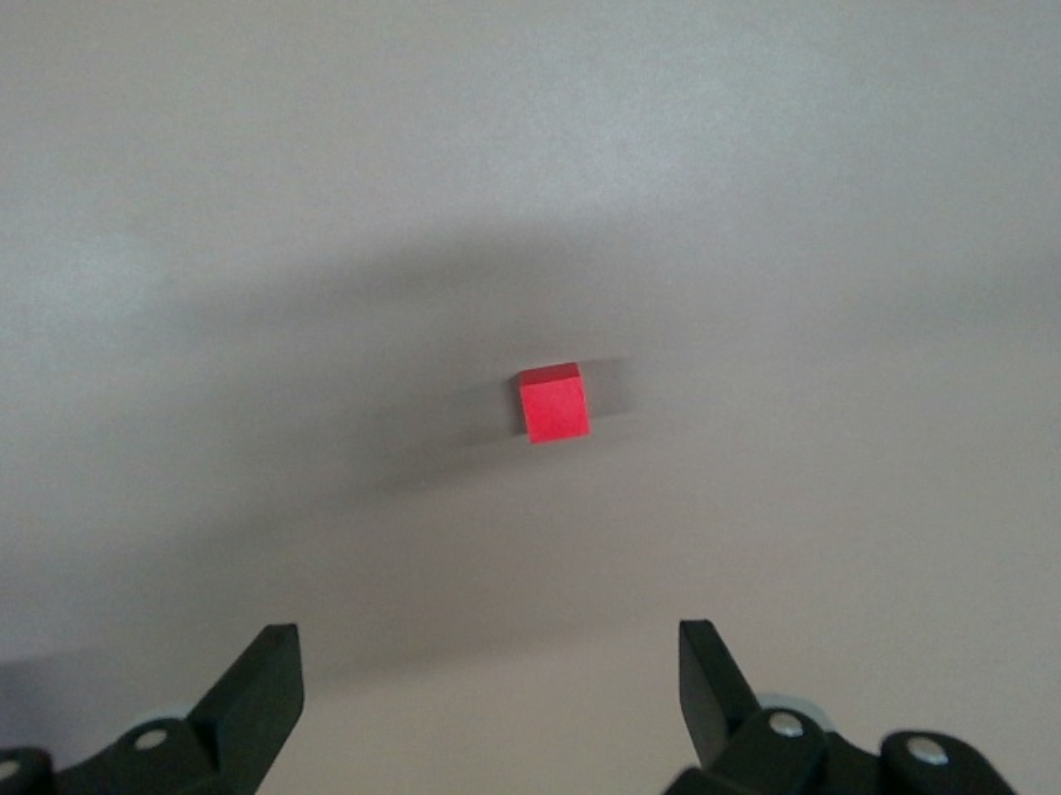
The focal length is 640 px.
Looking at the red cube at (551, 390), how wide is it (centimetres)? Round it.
3 centimeters
